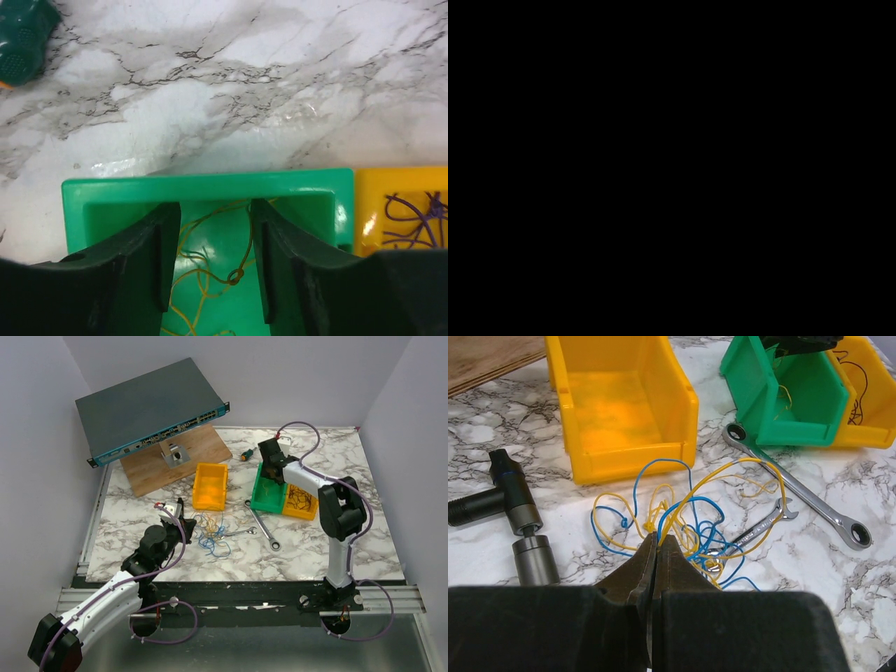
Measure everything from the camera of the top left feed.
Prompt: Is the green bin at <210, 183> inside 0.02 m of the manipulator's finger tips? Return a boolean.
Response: False

